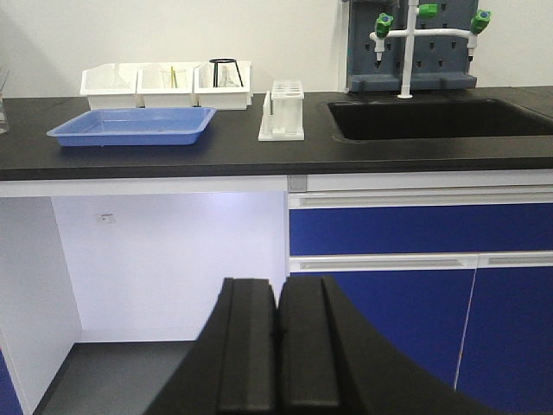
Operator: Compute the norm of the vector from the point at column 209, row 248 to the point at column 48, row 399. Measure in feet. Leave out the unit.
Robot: 2.0
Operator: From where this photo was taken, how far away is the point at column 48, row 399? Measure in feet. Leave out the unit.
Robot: 4.0
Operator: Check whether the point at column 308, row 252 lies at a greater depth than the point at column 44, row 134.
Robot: No.
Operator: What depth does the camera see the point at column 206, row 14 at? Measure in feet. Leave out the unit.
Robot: 4.5
